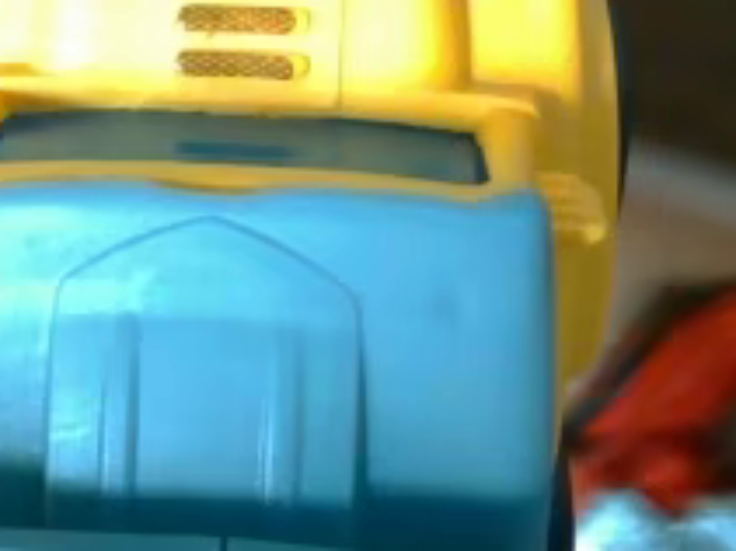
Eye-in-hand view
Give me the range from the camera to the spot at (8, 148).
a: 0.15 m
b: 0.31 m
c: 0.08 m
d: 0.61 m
c
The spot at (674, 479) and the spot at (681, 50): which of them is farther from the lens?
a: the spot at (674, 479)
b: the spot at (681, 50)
b
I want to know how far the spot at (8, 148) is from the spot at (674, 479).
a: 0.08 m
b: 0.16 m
b
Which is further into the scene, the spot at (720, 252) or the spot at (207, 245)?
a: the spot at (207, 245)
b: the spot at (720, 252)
b
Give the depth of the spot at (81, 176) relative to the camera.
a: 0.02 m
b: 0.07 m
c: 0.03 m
b
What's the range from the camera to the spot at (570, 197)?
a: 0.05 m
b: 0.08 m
b
